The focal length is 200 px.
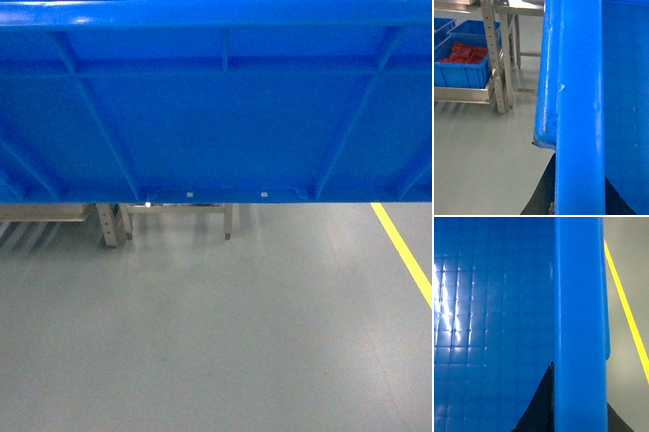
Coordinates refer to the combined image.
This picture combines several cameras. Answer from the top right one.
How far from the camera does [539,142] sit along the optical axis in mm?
76

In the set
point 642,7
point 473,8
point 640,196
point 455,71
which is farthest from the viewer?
point 455,71

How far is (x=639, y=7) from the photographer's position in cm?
26.0

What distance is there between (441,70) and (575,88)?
4.245 ft

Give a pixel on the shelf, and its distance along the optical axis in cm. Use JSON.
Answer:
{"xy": [442, 94], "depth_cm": 126.9}

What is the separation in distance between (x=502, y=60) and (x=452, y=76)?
0.338m

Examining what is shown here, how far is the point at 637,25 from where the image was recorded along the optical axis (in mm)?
254

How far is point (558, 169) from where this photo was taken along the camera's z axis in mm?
62

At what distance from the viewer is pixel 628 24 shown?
10.02 inches

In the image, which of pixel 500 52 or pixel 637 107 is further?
pixel 500 52

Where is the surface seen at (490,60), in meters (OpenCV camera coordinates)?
(-0.332, -0.306, 1.325)

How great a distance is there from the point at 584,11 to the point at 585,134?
4.6 cm

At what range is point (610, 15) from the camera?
261 millimetres

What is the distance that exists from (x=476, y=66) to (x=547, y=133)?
1.187 metres

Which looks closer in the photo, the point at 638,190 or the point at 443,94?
the point at 638,190

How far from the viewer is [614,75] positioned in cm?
23.9

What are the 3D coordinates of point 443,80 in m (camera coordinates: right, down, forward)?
(-0.588, -0.160, 1.239)

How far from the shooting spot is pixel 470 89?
1.243 meters
